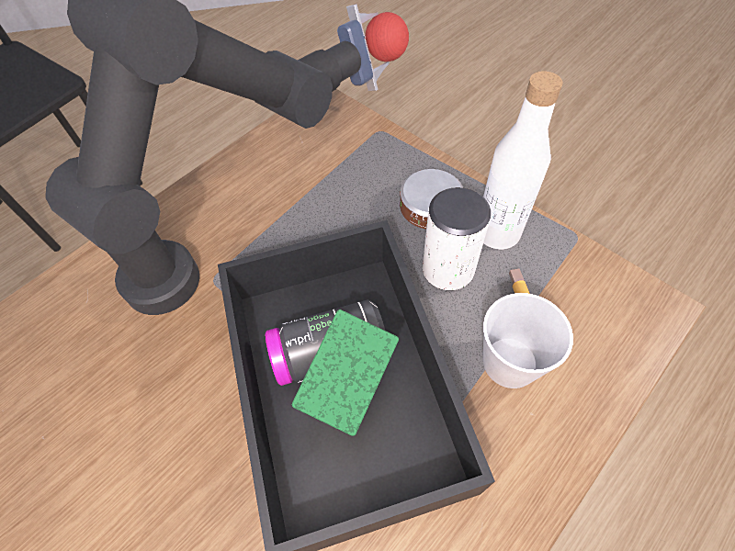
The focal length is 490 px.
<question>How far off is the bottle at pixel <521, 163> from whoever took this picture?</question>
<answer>Roughly 20.2 inches from the viewpoint.</answer>
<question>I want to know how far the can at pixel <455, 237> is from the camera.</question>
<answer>I'd say 20.1 inches.</answer>
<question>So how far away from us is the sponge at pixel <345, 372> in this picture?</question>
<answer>That's 18.4 inches.</answer>
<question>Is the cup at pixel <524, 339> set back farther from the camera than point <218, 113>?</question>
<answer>no</answer>
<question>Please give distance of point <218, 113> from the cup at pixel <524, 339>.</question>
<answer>About 76.3 inches, straight-line.</answer>
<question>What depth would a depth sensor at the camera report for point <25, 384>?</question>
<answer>Estimated at 22.1 inches.</answer>
